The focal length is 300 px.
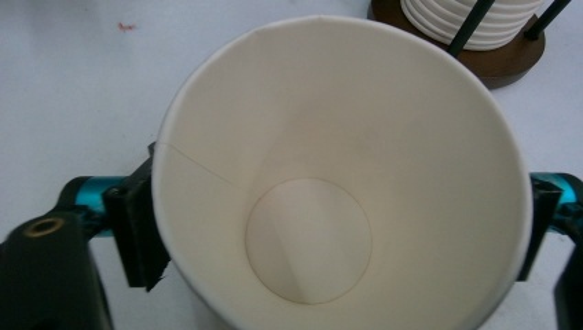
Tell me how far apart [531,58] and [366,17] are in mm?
99

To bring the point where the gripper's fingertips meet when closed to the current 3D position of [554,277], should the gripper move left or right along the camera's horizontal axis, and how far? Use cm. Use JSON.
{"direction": "right", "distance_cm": 10.3}

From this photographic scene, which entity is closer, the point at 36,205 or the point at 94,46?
the point at 36,205

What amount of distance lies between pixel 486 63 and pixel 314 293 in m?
0.156

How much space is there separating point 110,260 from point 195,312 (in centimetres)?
4.2

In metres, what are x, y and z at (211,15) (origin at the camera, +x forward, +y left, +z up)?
(0.188, 0.051, 0.094)

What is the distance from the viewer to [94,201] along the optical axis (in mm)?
73

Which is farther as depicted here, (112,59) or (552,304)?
(112,59)

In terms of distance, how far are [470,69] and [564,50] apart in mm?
81

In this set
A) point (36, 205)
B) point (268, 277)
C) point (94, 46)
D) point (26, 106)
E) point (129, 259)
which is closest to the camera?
point (129, 259)

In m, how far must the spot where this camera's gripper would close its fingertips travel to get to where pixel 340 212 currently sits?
0.015

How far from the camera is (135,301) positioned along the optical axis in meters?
0.115

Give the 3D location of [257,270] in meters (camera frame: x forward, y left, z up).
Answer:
(0.101, 0.011, -0.036)

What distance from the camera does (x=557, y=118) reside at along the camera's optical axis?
0.164 meters

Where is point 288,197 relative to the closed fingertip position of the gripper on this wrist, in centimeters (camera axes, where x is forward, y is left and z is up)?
(0.0, 1.0, -0.6)

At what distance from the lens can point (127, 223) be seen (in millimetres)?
66

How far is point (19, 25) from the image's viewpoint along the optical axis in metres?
0.178

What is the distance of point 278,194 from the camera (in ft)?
0.370

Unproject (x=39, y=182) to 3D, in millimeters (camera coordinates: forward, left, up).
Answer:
(134, 114, -8)

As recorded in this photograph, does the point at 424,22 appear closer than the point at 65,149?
No

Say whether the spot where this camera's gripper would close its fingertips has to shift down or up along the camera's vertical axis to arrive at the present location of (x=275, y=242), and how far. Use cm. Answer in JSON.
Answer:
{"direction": "down", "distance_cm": 2.1}

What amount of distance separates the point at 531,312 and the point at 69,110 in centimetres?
23.0

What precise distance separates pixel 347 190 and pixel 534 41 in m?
0.162

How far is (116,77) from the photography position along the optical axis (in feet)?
0.535

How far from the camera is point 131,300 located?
0.115 metres

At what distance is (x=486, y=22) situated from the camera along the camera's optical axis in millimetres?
152

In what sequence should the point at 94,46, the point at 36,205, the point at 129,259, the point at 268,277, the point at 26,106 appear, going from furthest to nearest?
1. the point at 94,46
2. the point at 26,106
3. the point at 36,205
4. the point at 268,277
5. the point at 129,259
